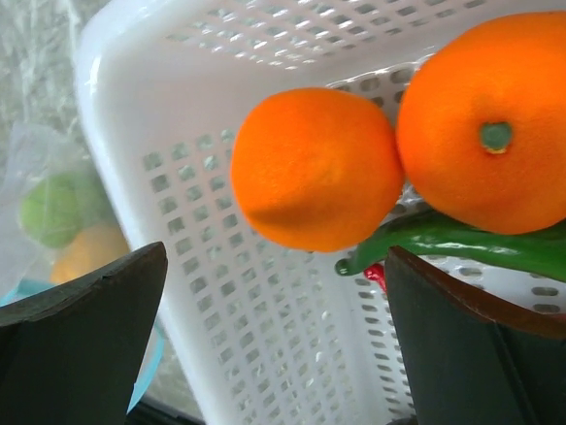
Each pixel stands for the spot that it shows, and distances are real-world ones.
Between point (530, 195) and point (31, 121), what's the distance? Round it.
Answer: 0.45 m
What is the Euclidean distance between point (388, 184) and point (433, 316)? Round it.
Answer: 0.06 m
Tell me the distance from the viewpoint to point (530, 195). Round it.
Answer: 0.12 m
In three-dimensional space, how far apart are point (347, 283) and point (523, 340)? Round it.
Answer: 0.19 m
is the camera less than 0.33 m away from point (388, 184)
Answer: Yes
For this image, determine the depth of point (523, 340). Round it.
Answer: 0.06 m
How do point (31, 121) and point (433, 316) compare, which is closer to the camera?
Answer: Point (433, 316)
